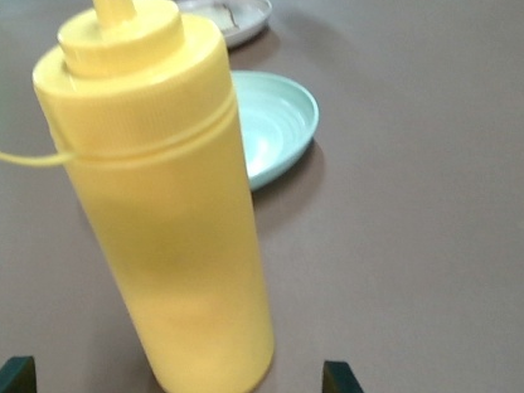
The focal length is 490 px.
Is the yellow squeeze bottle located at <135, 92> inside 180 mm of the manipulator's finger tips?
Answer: Yes.
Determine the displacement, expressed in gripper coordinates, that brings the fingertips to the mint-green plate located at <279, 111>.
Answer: 69 mm right / 101 mm up / 277 mm forward.
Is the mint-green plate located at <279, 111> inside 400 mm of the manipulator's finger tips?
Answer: Yes.
